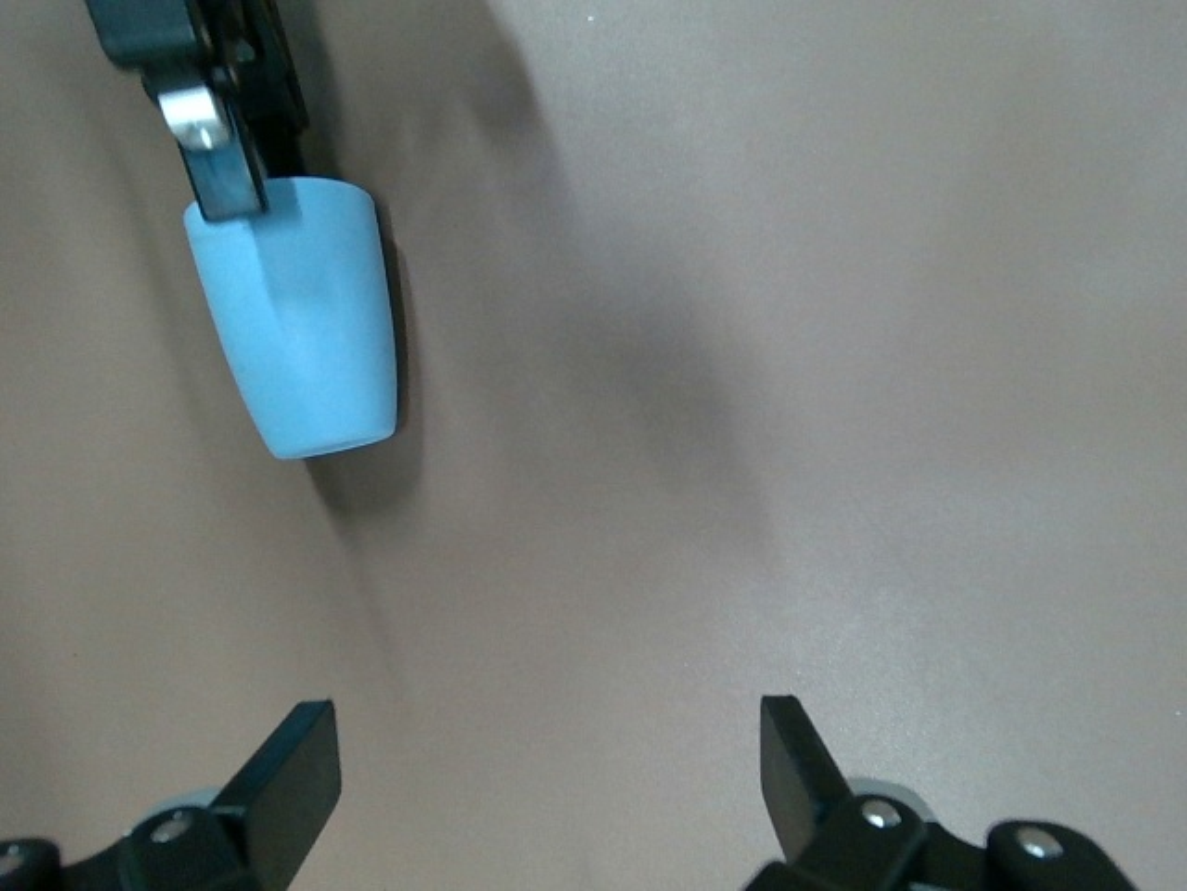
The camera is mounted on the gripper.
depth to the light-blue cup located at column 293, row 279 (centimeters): 28
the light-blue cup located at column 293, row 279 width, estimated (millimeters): 69
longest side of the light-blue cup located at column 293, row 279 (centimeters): 11
